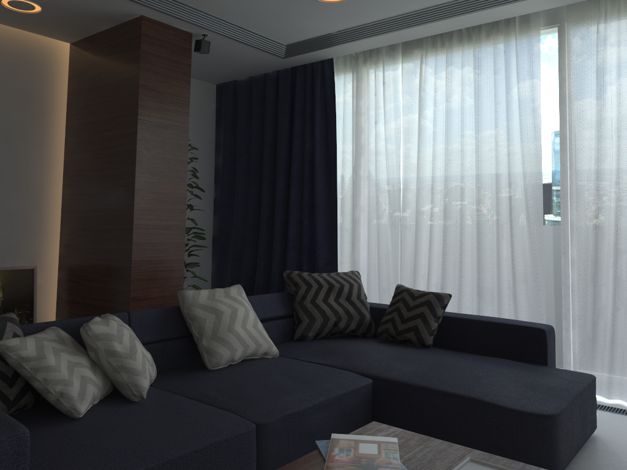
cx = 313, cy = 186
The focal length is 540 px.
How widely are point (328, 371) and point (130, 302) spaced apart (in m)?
1.67

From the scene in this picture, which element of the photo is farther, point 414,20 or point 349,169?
point 349,169

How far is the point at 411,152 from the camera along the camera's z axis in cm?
438

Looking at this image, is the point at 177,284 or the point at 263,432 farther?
the point at 177,284

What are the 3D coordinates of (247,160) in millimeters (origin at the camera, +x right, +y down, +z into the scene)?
(-673, -265, 5476)

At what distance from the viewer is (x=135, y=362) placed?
2.26m

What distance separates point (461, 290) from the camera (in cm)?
402

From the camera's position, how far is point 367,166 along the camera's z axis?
15.1ft

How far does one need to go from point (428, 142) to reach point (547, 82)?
3.16 ft

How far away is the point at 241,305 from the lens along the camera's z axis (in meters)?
3.00

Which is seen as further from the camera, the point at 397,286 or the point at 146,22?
the point at 146,22

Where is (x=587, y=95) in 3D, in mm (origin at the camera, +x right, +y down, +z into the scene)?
(1800, -598, 3552)

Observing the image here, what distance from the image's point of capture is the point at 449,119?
415 centimetres

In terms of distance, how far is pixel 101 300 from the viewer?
3.98m

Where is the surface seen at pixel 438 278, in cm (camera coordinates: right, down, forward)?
(97, 71, 419)

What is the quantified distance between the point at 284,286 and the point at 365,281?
2.87 ft

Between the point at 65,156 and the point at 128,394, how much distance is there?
9.27 ft

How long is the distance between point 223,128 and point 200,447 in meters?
4.14

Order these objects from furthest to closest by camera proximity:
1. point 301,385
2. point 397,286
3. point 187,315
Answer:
point 397,286, point 187,315, point 301,385

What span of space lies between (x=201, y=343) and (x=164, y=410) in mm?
607

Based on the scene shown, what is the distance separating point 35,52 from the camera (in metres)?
4.45

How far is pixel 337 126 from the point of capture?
4.86 m

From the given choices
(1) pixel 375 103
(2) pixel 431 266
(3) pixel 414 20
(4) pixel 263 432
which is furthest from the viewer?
(1) pixel 375 103
